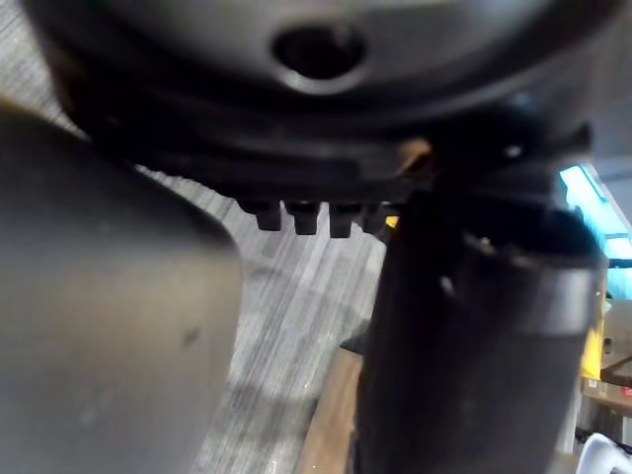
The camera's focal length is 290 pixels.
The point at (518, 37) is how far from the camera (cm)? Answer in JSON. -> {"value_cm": 3.7}
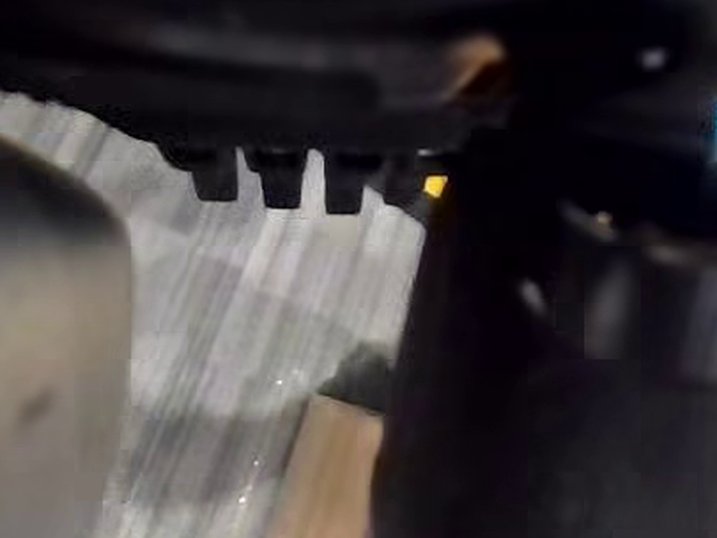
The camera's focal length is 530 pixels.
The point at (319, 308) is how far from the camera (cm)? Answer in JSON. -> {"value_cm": 80.7}
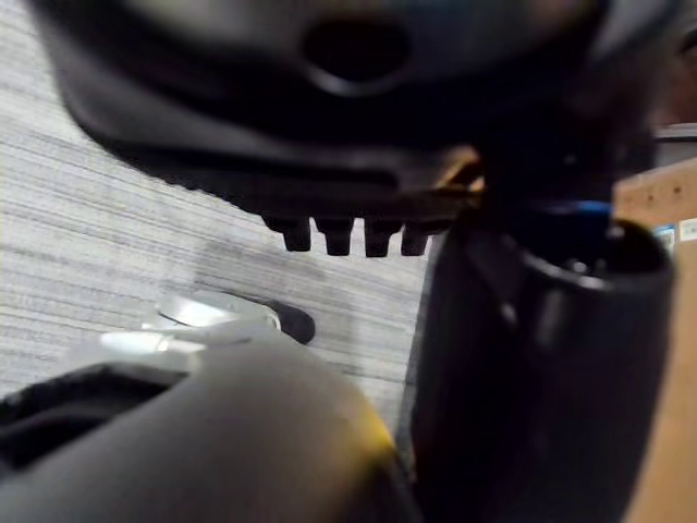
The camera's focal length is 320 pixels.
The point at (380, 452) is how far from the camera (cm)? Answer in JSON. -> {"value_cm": 8.8}
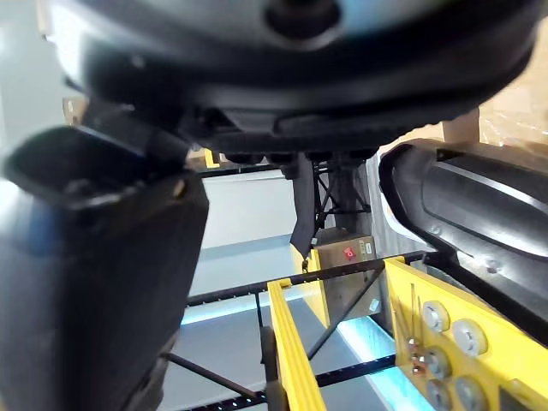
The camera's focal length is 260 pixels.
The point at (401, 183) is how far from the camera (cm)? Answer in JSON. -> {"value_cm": 36.5}
